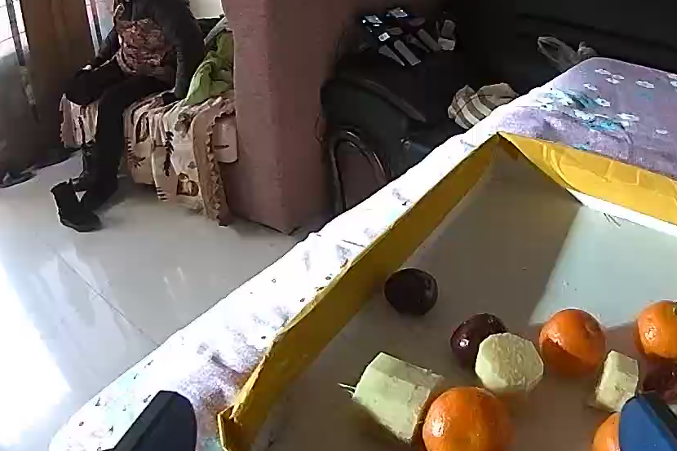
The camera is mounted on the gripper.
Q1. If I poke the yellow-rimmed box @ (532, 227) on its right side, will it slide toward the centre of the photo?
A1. yes

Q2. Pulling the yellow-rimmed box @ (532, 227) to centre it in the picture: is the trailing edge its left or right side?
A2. right

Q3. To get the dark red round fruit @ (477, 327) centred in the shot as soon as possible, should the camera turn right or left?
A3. right

